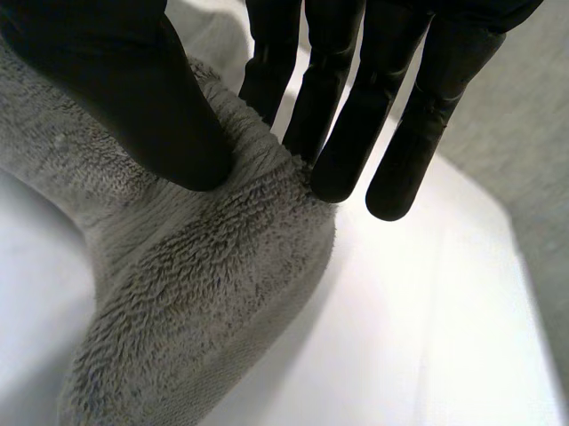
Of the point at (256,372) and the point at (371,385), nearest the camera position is the point at (256,372).
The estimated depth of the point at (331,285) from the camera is 9 inches.
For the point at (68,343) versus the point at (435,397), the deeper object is the point at (435,397).
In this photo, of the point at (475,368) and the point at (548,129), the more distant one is the point at (548,129).
